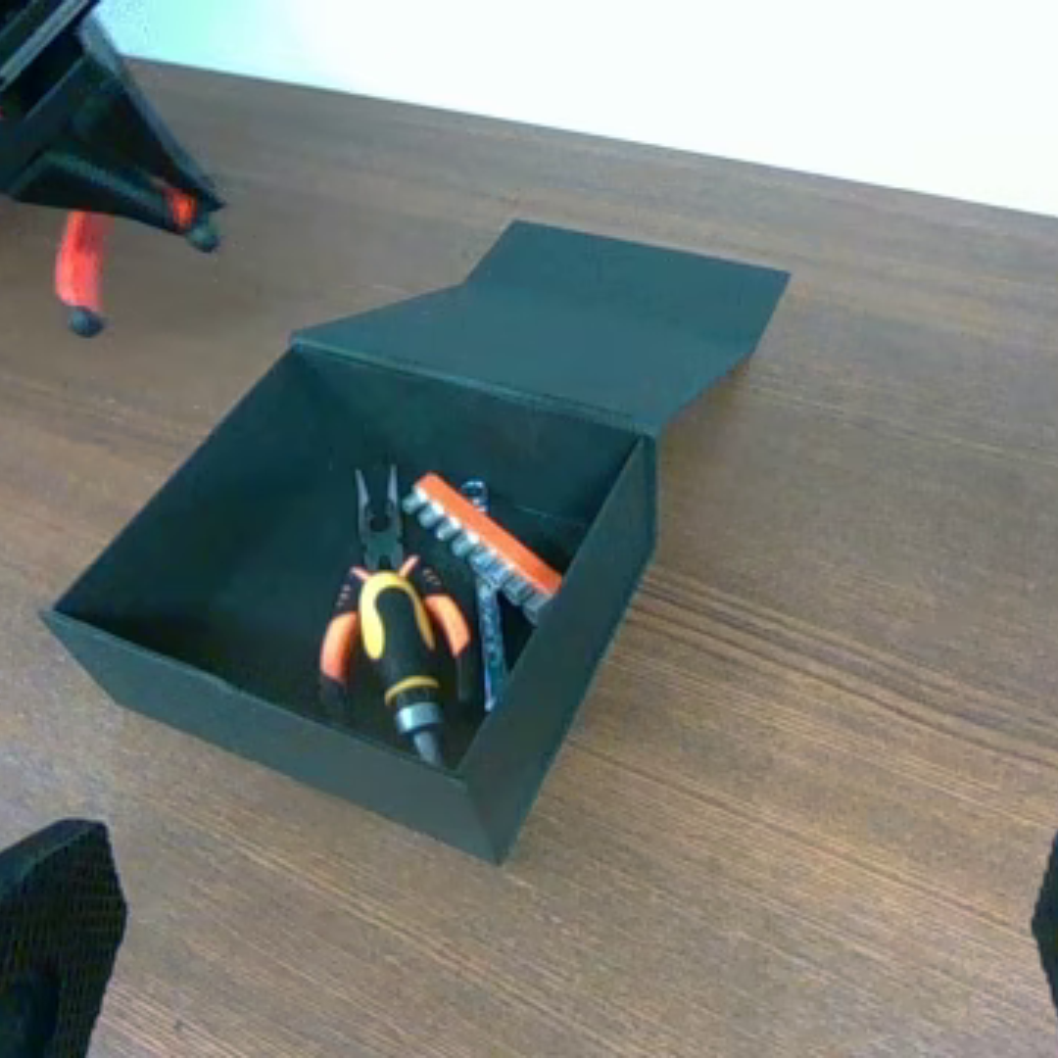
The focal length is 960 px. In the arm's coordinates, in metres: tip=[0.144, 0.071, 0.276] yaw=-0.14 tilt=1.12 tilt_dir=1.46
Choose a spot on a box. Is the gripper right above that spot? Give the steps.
Box: at (509, 380)
Going straight down, the gripper lands: below the image
Offset right in the image ≈ -0.049 m
Offset up in the image ≈ 0.315 m
Image right, in the arm's axes = (cos(yaw), sin(yaw)) = (cos(-0.14), sin(-0.14)) = (0.990, -0.140)
Image up, in the arm's axes = (-sin(yaw), cos(yaw)) = (0.140, 0.990)
Move = offset right × image right + offset up × image up = -0.049 × (0.990, -0.140) + 0.315 × (0.140, 0.990) = (-0.004, 0.319) m
Goal = tip + move = (0.144, 0.071) + (-0.004, 0.319) = (0.140, 0.390) m
Length of the move = √((-0.004)² + 0.319²) = 0.319 m
Lined up (within 0.02 m)? 0.319 ≥ 0.02, so no
